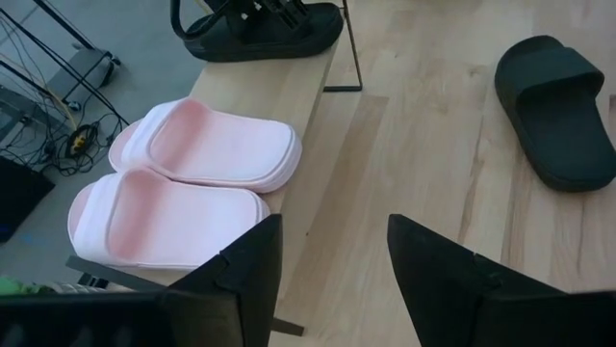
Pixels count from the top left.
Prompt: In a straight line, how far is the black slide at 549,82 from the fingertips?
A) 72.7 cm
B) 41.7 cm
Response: B)

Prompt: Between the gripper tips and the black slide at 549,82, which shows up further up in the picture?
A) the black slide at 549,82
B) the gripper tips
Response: A)

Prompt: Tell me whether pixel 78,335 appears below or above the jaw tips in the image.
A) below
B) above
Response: A)

